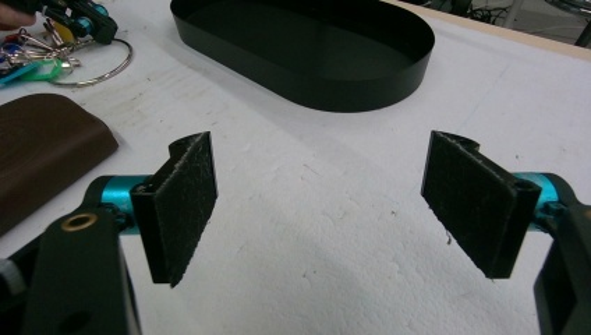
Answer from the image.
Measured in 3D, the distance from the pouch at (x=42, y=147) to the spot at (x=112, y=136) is 3.9 cm.
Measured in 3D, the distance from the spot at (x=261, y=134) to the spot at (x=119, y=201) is 15.3 cm.
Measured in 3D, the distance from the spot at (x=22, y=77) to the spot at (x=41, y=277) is 34.2 cm.
